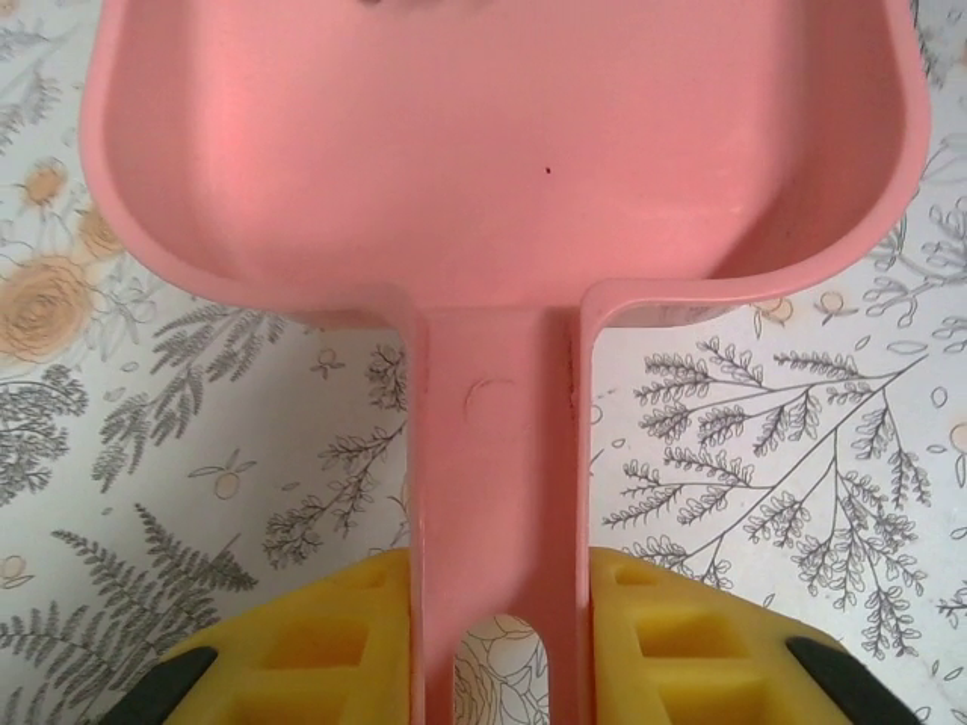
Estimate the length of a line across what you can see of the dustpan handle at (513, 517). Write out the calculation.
Real size ≈ 2.3 cm
Edges: (412, 519), (584, 516)
Apparent size = √((584 - 412)² + (519 - 516)²) = 172 px
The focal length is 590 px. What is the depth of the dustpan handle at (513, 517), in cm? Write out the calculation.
Distance = focal length × real size / apparent size = 590 × 2.3 / 172 = 7.9 cm
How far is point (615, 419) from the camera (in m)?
0.184
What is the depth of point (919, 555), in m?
0.166
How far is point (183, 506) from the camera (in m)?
0.189
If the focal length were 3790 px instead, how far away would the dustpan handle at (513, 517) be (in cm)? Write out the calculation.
Distance = focal length × real size / apparent size = 3790 × 2.3 / 172 = 50.7 cm
